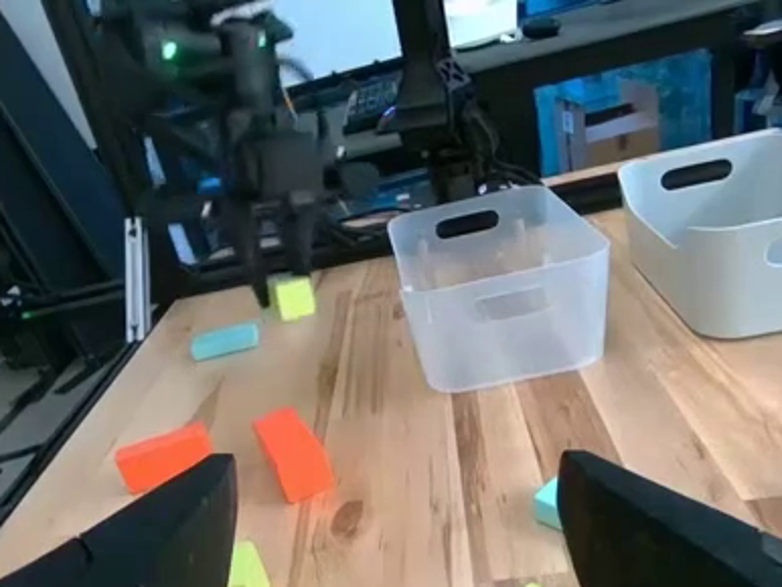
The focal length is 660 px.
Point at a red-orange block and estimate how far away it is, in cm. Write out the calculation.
Location: (157, 458)
Edges: (123, 474), (210, 441)
Size in the image = sqrt((210 - 123)^2 + (474 - 441)^2) = 93 px
Real size ≈ 6.2 cm
Depth = focal length * real size / size in the image = 660 * 6.2 / 93 = 44.0 cm
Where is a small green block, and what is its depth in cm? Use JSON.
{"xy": [300, 310], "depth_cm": 66.5}
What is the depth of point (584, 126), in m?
3.38
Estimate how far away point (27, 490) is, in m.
0.49
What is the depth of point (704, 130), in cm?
282.6
